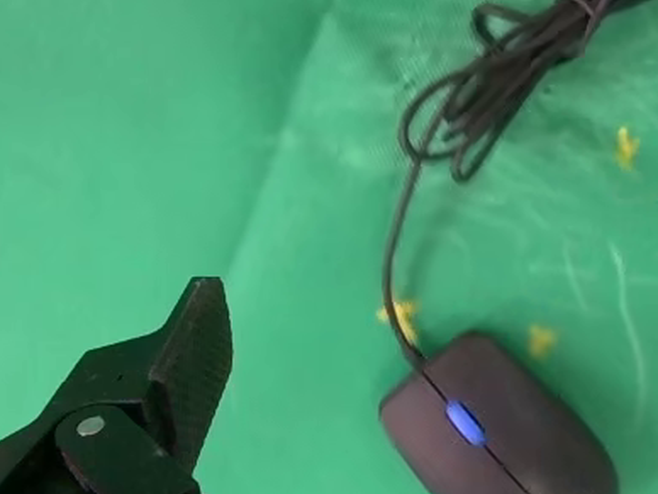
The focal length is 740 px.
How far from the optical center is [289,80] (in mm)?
239

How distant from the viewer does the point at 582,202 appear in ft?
0.85

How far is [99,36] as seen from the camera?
0.755ft

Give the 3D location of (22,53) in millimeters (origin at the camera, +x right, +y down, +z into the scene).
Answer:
(-89, -57, 230)

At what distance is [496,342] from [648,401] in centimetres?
7.8

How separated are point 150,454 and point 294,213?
0.16 meters

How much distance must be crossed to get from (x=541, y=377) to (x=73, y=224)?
180mm

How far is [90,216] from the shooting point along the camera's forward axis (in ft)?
0.81

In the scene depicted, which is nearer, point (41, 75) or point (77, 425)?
point (77, 425)

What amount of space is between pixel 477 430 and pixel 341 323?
65 mm

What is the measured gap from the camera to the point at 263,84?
0.24m

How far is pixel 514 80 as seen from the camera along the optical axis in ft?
0.77

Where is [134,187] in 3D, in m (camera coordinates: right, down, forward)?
(-0.061, -0.019, 0.247)

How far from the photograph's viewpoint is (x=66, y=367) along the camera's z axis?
10.43 inches

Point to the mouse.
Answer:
(501, 449)

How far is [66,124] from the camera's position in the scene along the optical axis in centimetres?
23.8

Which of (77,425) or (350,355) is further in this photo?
(350,355)
